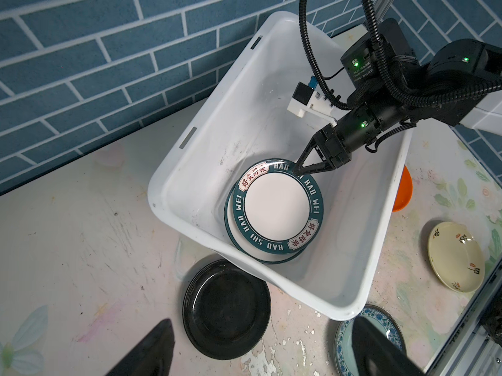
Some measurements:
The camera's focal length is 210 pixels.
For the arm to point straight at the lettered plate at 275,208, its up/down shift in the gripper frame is 10.8 cm down.
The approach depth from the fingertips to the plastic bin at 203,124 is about 25.2 cm.
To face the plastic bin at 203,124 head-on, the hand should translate 7.8 cm left and 5.0 cm up.
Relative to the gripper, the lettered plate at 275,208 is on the right.
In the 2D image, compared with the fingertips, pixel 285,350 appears lower.
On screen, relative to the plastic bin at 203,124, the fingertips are lower.
